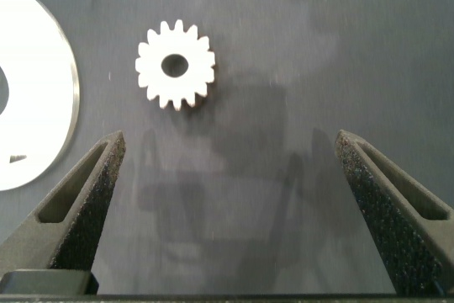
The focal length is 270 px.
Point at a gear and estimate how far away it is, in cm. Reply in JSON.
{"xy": [173, 45], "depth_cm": 14.5}
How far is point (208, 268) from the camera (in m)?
0.186
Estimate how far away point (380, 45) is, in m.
0.151
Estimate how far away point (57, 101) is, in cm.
17.2
